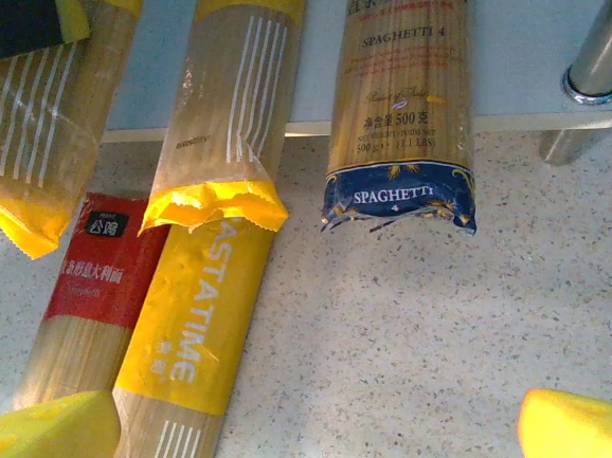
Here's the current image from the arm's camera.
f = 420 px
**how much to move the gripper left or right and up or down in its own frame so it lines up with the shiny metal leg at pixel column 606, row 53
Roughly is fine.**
right: 0.14 m, then up: 0.07 m

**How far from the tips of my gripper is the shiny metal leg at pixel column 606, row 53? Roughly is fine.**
0.22 m

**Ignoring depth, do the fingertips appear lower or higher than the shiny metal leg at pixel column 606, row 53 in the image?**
lower

